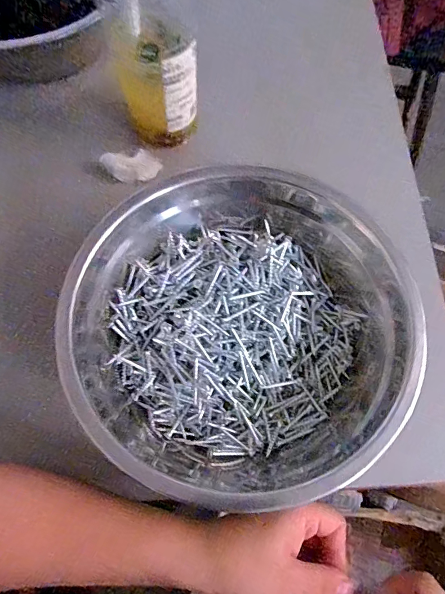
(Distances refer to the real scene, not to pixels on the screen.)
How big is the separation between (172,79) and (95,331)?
220mm

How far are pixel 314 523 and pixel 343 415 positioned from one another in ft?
0.283

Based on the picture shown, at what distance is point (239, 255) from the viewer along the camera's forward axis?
0.329 metres

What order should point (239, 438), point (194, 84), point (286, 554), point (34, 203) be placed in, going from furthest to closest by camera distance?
point (34, 203) → point (194, 84) → point (239, 438) → point (286, 554)

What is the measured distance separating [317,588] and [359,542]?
193mm

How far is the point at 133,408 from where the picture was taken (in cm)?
30.2

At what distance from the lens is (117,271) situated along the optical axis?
1.056 ft

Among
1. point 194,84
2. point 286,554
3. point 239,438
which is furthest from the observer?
point 194,84

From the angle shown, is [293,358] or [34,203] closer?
[293,358]

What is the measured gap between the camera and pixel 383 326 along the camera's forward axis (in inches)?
12.79

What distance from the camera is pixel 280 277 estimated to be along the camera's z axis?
0.326 meters

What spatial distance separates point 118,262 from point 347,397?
213 millimetres

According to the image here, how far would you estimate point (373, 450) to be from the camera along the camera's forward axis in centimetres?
24.3

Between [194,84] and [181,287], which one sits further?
[194,84]

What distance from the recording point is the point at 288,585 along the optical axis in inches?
9.33

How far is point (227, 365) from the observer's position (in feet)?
0.985

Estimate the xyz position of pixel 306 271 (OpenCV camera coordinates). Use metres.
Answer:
(0.073, -0.020, 0.343)

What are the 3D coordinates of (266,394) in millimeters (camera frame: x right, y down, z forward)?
(35, 78, 309)

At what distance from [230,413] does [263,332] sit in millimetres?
69

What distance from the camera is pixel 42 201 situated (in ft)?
1.722

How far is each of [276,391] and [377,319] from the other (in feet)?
0.344

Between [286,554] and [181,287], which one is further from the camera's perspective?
[181,287]

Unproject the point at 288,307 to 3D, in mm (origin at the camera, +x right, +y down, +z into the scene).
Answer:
(53, 10, 320)
